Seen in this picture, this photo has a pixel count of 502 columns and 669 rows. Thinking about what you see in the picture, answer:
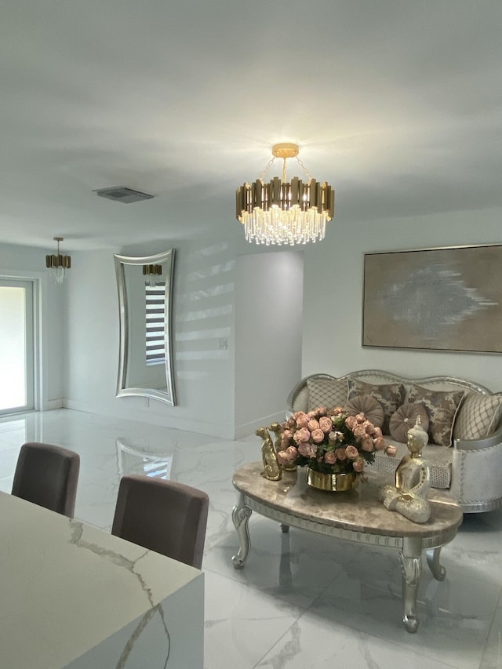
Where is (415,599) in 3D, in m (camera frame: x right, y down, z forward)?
(0.77, 1.24, 2.26)

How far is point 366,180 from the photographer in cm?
317

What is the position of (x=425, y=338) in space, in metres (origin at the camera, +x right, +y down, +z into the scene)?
(1.53, 0.03, 4.26)

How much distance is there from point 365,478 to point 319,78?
1.95 meters

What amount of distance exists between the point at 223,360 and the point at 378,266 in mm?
2104

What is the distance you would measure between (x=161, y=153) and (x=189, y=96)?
2.39 ft

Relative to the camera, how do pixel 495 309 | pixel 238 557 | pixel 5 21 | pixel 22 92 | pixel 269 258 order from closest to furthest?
pixel 5 21, pixel 22 92, pixel 238 557, pixel 495 309, pixel 269 258

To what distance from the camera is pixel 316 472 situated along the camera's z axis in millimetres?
2611

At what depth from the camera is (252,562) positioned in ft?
9.37

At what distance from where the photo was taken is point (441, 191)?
346 centimetres

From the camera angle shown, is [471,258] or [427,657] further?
[471,258]

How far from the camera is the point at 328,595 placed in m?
2.53

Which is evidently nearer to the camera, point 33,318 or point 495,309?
point 495,309

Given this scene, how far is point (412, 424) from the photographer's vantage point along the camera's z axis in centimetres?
377

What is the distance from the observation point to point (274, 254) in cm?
607

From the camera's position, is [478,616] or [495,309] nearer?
[478,616]

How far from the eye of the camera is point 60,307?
24.1 ft

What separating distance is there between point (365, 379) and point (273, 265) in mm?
2188

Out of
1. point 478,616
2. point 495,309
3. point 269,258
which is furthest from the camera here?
point 269,258

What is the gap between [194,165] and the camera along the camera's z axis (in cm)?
286

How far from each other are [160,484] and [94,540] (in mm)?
496

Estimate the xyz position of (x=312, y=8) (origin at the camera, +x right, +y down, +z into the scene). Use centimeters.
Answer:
(18, -93, 138)

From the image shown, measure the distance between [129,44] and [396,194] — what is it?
8.00 ft
